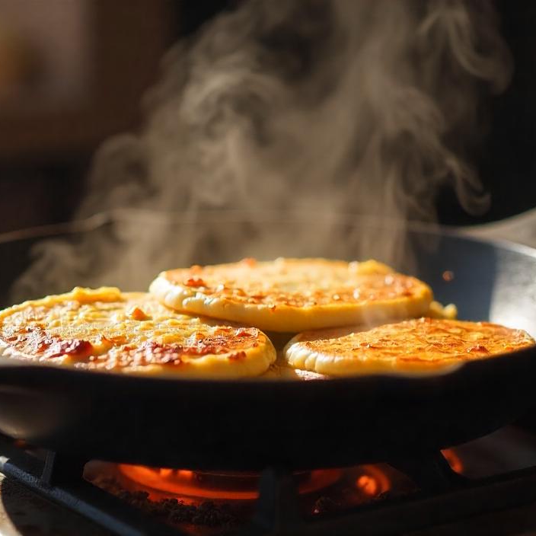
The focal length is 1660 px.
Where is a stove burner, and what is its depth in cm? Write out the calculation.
Pixel: (232, 483)
Endpoints: (119, 472), (387, 483)
Apparent size = √((387 - 119)² + (483 - 472)²) = 268 px
Real size ≈ 10.2 cm
Distance from the camera = focal length × real size / apparent size = 1660 × 10.2 / 268 = 63.2 cm
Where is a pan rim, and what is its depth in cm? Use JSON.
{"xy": [17, 370], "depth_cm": 52.8}
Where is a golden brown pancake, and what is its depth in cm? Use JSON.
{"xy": [126, 336], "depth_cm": 62.2}
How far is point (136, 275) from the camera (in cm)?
81.6
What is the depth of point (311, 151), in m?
1.180
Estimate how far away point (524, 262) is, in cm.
72.7
